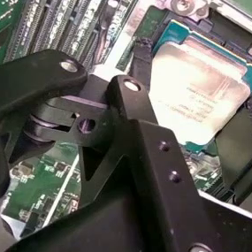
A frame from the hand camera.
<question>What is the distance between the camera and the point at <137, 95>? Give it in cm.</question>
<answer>Approximately 10.4 centimeters.</answer>
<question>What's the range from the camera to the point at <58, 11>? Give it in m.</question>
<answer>I'd estimate 0.141 meters.</answer>
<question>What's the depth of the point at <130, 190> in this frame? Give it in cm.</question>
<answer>7.9 centimeters, roughly.</answer>
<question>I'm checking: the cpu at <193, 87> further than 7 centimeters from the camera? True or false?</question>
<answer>true</answer>
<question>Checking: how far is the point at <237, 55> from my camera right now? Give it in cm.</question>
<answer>It's roughly 13.6 centimeters from the lens.</answer>
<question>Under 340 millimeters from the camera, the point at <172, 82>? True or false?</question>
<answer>true</answer>
